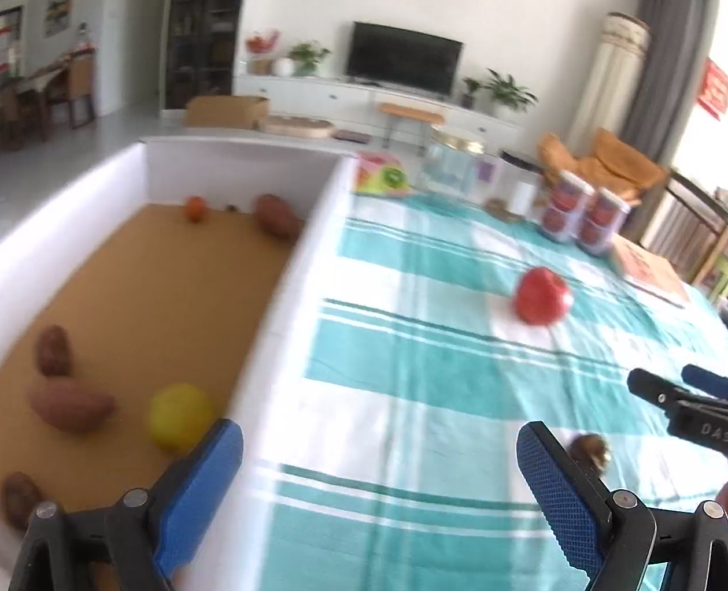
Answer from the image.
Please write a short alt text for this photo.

A robot's grippers reach over a table with a large open box and scattered produce in a bright living room.

Tell me how far into the scene pixel <609, 422> sits, measured from the camera. In m, please. No need to be exact.

approx. 0.3m

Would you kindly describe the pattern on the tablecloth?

It has a plaid pattern of teal and white bands with thin darker stripes.

In terms of depth, which comes first from the camera: pixel <586, 129> or the small orange fruit at <196, 208>?

the small orange fruit at <196, 208>

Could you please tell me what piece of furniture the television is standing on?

A long white cabinet

How far is the yellow fruit at <178, 415> from where the picture was taken? In m, please. No need to be exact.

approx. 0.2m

Range to the white-walled box at <244, 155>? In m, please. No need to be exact.

approx. 0.4m

